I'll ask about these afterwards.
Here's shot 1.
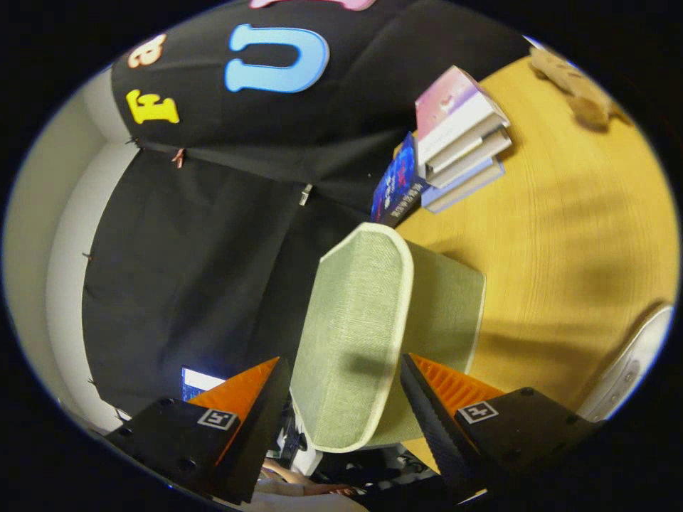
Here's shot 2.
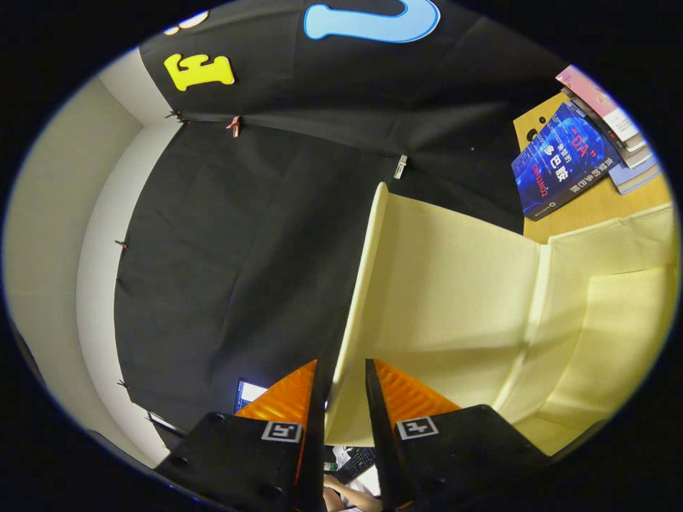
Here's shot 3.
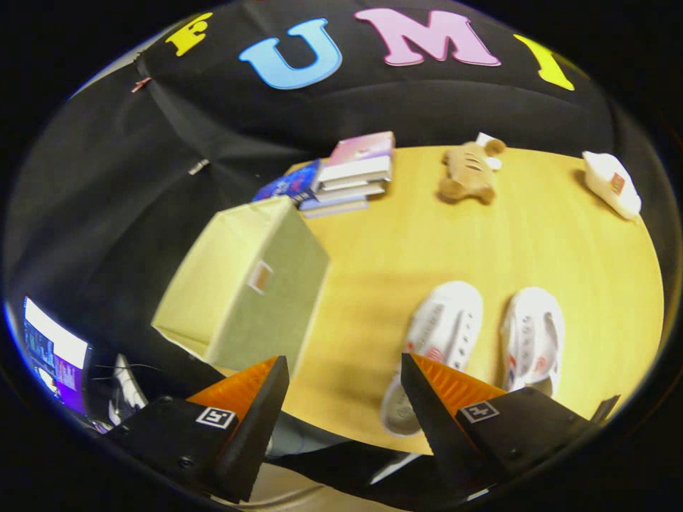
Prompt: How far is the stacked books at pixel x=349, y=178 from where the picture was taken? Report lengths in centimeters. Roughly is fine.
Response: The distance from the camera to the stacked books at pixel x=349, y=178 is 46 centimetres.

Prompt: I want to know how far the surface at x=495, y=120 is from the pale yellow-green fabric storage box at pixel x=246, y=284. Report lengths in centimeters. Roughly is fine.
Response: The segment joining the surface at x=495, y=120 and the pale yellow-green fabric storage box at pixel x=246, y=284 has a length of 81 centimetres.

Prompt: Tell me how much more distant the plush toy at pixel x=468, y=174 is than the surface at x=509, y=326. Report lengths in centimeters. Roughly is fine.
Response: Along the optical axis, the plush toy at pixel x=468, y=174 lies beyond the surface at x=509, y=326 by 15 centimetres.

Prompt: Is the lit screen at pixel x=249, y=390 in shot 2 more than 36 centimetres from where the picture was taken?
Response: Yes.

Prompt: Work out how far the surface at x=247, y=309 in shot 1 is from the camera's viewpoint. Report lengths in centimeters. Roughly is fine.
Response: The surface at x=247, y=309 in shot 1 is at a depth of 92 centimetres.

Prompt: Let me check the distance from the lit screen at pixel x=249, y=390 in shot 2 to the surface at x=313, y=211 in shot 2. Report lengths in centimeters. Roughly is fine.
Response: The straight-line distance between the lit screen at pixel x=249, y=390 in shot 2 and the surface at x=313, y=211 in shot 2 is 76 centimetres.

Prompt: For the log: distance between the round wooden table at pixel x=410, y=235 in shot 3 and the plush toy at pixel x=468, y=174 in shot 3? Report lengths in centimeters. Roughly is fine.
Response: The estimated distance from the plush toy at pixel x=468, y=174 in shot 3 to the round wooden table at pixel x=410, y=235 in shot 3 is 19 centimetres.

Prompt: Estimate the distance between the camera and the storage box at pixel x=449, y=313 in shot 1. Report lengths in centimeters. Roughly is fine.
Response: The depth of the storage box at pixel x=449, y=313 in shot 1 is 22 centimetres.

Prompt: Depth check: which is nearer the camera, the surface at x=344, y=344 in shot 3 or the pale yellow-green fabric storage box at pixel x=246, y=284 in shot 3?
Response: Out of the surface at x=344, y=344 in shot 3 and the pale yellow-green fabric storage box at pixel x=246, y=284 in shot 3, closest to the camera is the pale yellow-green fabric storage box at pixel x=246, y=284 in shot 3.

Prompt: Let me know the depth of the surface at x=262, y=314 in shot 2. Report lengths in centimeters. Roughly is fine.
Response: The distance from the camera to the surface at x=262, y=314 in shot 2 comes out to 76 centimetres.

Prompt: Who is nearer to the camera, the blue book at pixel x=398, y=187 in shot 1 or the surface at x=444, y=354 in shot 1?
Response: Between the blue book at pixel x=398, y=187 in shot 1 and the surface at x=444, y=354 in shot 1, the one closer to the camera is the surface at x=444, y=354 in shot 1.

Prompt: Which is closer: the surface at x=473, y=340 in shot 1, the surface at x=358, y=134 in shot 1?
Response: Measured from the camera, the closer of the surface at x=473, y=340 in shot 1 and the surface at x=358, y=134 in shot 1 is the surface at x=473, y=340 in shot 1.

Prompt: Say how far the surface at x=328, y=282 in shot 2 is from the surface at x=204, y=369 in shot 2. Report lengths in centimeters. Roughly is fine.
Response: In the real scene, the surface at x=328, y=282 in shot 2 and the surface at x=204, y=369 in shot 2 are separated by 69 centimetres, point to point.

